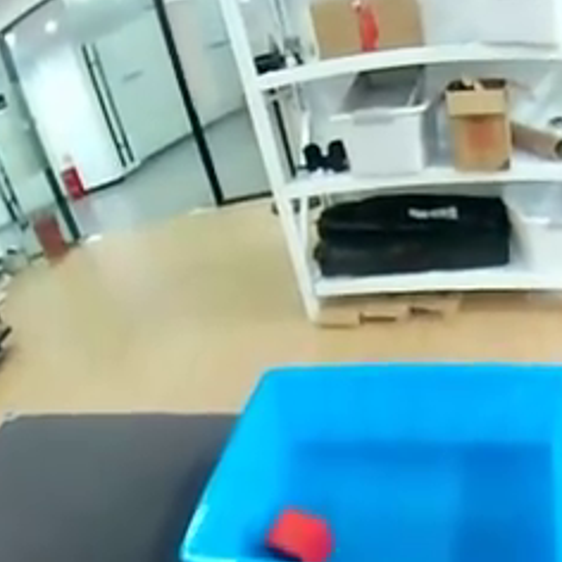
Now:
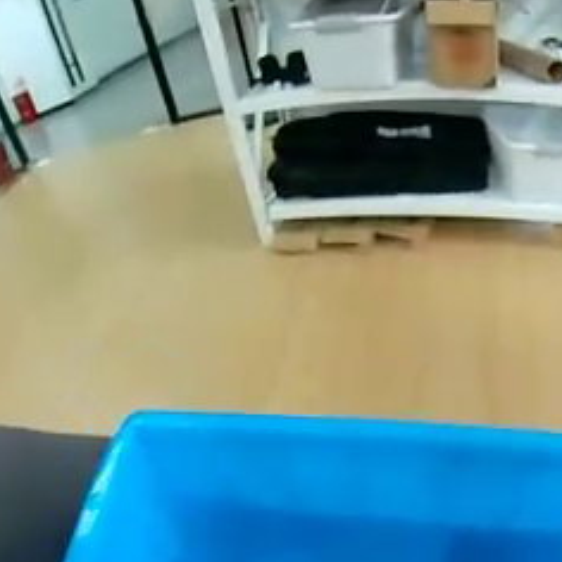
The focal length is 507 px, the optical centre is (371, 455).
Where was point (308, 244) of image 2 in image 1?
[351, 318]
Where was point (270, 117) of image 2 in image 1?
[314, 202]
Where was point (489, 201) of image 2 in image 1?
[511, 273]
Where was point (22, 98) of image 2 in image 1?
[70, 174]
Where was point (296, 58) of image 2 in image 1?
[336, 147]
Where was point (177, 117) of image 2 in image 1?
[222, 200]
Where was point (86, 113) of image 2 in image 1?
[134, 191]
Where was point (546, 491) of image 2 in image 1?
[523, 410]
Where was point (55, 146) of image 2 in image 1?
[105, 223]
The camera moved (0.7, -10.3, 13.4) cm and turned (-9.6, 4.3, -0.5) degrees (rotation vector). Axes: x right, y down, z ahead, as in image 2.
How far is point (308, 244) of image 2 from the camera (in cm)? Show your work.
Same point in image 1: (351, 318)
Lens distortion: too large to triangulate
Depth ≈ 158.1 cm
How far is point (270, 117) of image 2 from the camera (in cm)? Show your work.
Same point in image 1: (314, 202)
Lens distortion: too large to triangulate
Depth ≈ 152.0 cm
